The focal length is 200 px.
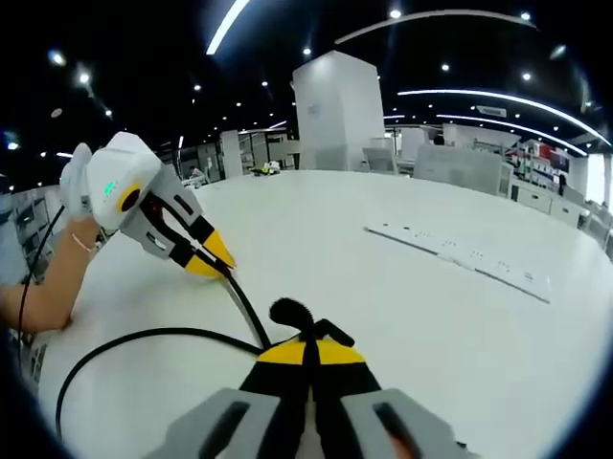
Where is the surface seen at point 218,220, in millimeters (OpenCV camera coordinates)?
(-205, -54, 424)

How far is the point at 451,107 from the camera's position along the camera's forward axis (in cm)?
329.5

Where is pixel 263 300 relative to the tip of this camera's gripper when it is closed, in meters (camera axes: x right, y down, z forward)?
(-0.051, -0.005, 0.043)

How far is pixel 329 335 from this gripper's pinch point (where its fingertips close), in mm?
7

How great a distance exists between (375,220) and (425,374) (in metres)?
0.264

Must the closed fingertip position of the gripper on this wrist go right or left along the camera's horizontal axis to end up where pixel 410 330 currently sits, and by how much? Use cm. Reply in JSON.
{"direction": "right", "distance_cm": 6.1}

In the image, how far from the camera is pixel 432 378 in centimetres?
8.4

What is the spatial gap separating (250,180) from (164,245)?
108.7 cm

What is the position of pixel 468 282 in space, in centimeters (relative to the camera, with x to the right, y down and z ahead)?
(15.9, 3.8, 15.2)

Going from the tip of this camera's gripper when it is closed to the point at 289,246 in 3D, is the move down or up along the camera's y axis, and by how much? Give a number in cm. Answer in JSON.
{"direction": "up", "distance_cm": 5.2}

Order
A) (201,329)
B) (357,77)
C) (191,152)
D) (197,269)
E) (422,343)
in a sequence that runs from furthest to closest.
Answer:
(191,152) > (357,77) > (197,269) > (201,329) > (422,343)

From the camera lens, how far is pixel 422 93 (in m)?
3.078

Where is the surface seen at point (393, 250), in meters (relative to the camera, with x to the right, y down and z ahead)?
(0.101, 0.007, 0.229)

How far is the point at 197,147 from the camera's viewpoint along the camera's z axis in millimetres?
5107

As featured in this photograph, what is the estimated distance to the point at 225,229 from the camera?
0.362 m

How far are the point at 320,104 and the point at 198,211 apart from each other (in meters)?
3.035

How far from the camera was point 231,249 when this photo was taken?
27.6 cm

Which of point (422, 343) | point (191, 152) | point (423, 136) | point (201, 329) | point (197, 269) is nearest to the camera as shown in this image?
point (422, 343)

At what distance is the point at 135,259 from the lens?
27.9 centimetres

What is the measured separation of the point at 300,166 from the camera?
10.755 ft

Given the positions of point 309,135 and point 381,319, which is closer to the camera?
point 381,319

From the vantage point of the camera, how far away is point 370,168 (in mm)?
2288

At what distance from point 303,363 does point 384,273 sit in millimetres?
141

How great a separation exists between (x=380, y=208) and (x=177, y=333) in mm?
384

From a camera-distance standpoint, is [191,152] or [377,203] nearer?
[377,203]

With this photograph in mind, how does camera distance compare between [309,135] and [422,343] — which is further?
[309,135]
